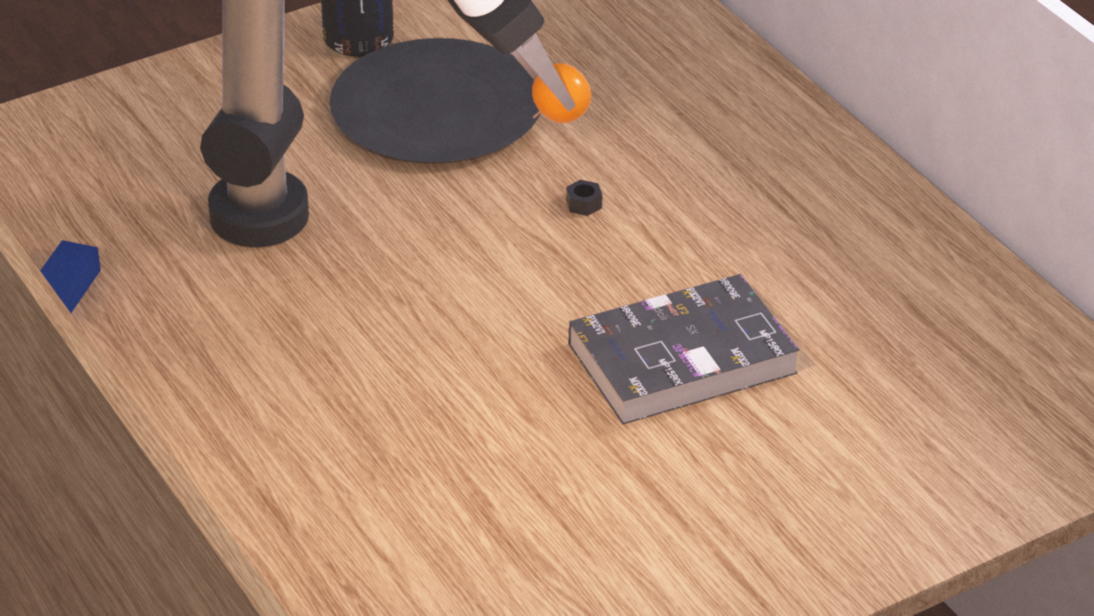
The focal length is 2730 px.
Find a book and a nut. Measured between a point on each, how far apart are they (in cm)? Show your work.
Book: pixel (682, 348), depth ≈ 292.9 cm
Nut: pixel (584, 197), depth ≈ 315.5 cm
Offset in the image plane ≈ 19.9 cm
Depth offset = 315.5 − 292.9 = 22.6 cm
Total distance = √(offset in the image plane² + depth offset²) = √(19.9² + 22.6²) = 30.1 cm
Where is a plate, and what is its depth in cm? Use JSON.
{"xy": [434, 100], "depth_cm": 333.0}
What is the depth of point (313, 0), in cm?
460.3
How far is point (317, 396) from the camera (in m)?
2.92
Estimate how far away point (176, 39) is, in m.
4.51
